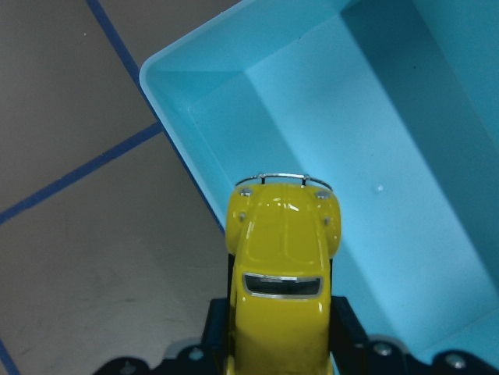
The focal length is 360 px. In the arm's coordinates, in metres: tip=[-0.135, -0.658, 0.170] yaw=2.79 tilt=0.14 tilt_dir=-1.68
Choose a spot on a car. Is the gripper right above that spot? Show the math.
Car: pixel (281, 273)
Spot straight below the gripper: (278, 320)
Gap right in the picture ≈ 0.000 m
Gap up in the picture ≈ 0.026 m
Picture right, in the arm's axes = (cos(yaw), sin(yaw)) = (cos(2.79), sin(2.79)) = (-0.939, 0.344)
Picture up, in the arm's axes = (-sin(yaw), cos(yaw)) = (-0.344, -0.939)
Move = gap right × picture right + gap up × picture up = 0.000 × (-0.939, 0.344) + 0.026 × (-0.344, -0.939) = (-0.009, -0.024) m
Goal = tip + move = (-0.135, -0.658) + (-0.009, -0.024) = (-0.144, -0.682) m
Distance to move = √((-0.009)² + (-0.024)²) = 0.026 m
Lined up (within 0.02 m)? 0.026 ≥ 0.02, so no
